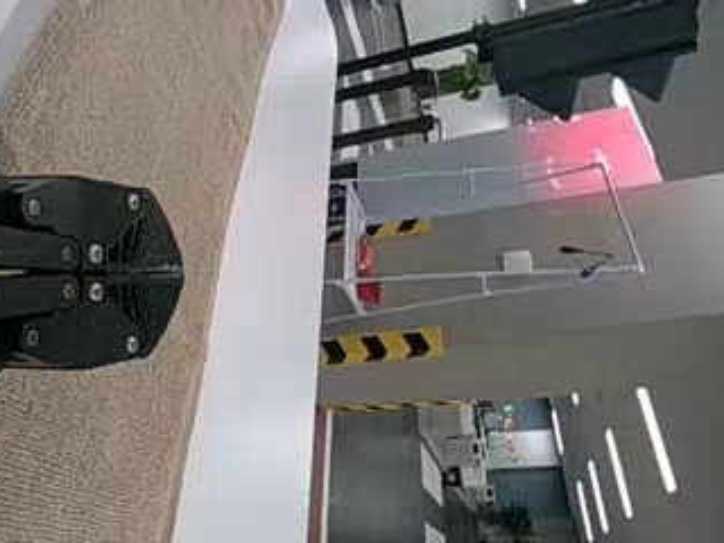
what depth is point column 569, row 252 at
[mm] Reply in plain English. In this image, the depth of point column 569, row 252 is roughly 2090 mm.
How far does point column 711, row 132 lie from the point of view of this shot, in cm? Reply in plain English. The estimated depth of point column 711, row 132 from the camera is 388.3 cm.
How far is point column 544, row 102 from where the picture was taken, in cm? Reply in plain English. Along the camera's viewing axis, point column 544, row 102 is 200.4 cm out.
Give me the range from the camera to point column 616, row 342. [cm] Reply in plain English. The estimated depth of point column 616, row 342 from the camera is 209.0 cm.
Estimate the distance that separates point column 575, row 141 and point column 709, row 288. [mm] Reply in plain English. The straight-line distance between point column 575, row 141 and point column 709, row 288 is 986 mm.
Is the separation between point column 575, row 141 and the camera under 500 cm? Yes
